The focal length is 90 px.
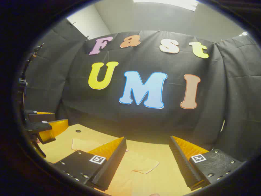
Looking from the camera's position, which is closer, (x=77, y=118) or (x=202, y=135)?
(x=202, y=135)

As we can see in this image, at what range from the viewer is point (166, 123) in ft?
1.971

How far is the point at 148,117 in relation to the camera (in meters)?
0.632

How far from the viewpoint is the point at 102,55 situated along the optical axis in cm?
77.2

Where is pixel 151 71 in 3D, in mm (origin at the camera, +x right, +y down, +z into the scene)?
(158, -235, 640)

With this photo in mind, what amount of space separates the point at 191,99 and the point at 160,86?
0.275 meters

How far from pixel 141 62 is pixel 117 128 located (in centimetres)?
65.5

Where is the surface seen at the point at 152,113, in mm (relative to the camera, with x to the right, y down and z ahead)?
(159, 133, 625)

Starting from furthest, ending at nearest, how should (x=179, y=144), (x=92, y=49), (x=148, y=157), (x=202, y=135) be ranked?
(x=92, y=49) → (x=202, y=135) → (x=148, y=157) → (x=179, y=144)

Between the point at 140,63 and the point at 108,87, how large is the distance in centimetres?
34.6

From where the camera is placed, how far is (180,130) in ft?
1.885

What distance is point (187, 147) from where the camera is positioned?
3.19 inches

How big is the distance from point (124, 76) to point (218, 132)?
0.988m

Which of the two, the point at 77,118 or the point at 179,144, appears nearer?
the point at 179,144

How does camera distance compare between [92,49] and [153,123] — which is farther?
[92,49]

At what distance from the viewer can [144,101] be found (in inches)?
25.12

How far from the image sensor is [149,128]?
2.073 feet

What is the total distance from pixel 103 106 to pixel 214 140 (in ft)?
3.456

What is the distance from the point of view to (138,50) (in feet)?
2.276

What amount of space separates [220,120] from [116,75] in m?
1.022

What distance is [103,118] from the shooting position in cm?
71.5

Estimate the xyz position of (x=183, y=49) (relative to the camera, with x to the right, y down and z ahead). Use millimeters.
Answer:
(453, -517, 577)

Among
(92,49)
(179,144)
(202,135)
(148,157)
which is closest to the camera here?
(179,144)
